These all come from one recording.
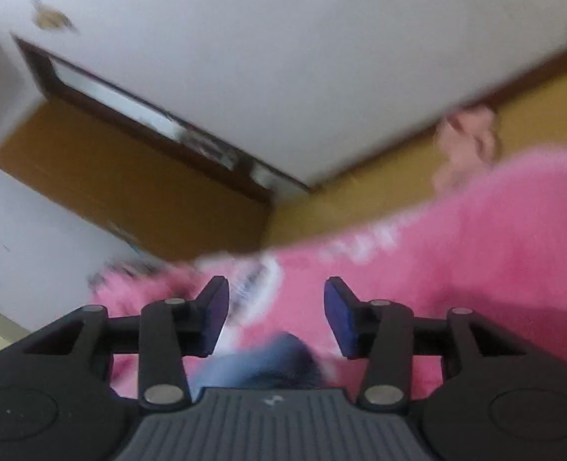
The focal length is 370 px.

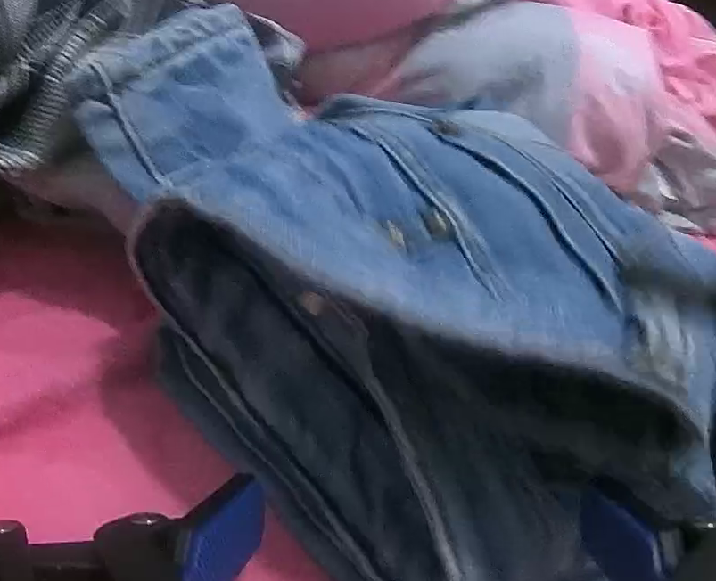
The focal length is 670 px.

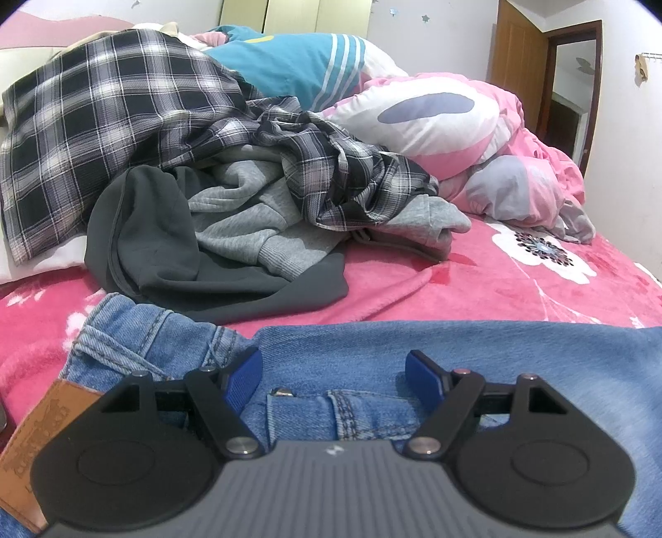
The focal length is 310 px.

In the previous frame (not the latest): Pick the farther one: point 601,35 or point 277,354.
Point 601,35.

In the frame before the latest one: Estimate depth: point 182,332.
Approx. 0.6 ft.

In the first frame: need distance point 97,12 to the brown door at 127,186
Approx. 4.4 ft.

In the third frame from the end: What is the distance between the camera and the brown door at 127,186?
Approx. 7.7 ft.

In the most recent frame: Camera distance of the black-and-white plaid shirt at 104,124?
Approx. 0.6 ft.

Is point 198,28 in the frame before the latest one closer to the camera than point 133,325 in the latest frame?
No.

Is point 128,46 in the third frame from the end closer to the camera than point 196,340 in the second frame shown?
No.

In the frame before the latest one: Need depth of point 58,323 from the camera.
Approx. 0.6 ft.

